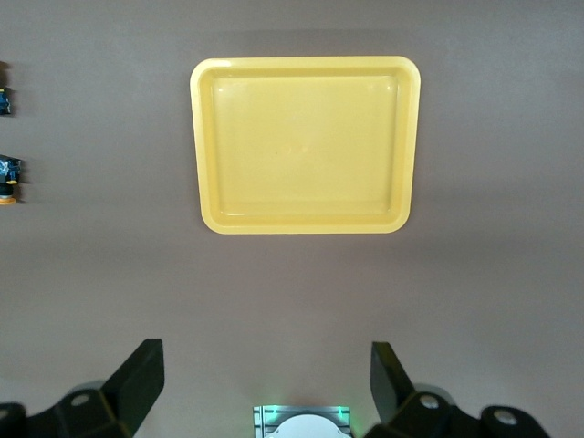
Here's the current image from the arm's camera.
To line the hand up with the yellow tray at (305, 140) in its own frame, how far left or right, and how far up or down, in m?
right by 0.032 m; up by 0.138 m
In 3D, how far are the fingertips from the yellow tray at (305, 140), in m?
about 0.436 m
